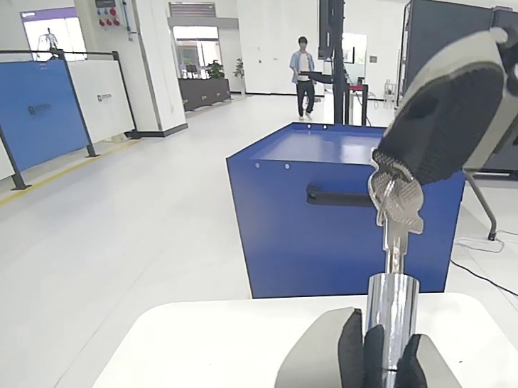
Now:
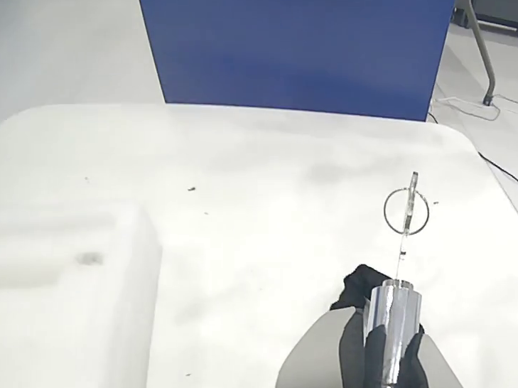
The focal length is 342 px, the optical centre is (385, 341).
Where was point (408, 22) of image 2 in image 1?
[426, 231]
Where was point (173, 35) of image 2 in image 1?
[262, 250]
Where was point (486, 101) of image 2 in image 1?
[491, 237]
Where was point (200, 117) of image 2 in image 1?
[282, 308]
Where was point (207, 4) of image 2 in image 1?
[287, 232]
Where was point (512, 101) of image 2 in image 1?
[514, 234]
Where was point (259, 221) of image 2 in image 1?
out of view
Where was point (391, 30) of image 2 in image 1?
[415, 238]
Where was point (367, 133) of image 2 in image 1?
hidden
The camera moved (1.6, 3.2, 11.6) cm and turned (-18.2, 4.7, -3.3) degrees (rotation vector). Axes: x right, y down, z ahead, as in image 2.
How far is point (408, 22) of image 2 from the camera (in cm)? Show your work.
Same point in image 1: (426, 231)
Lens distortion: too large to triangulate
Estimated depth ≈ 43.2 cm
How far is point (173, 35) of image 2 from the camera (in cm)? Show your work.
Same point in image 1: (262, 250)
Lens distortion: too large to triangulate
Estimated depth ≈ 42.2 cm
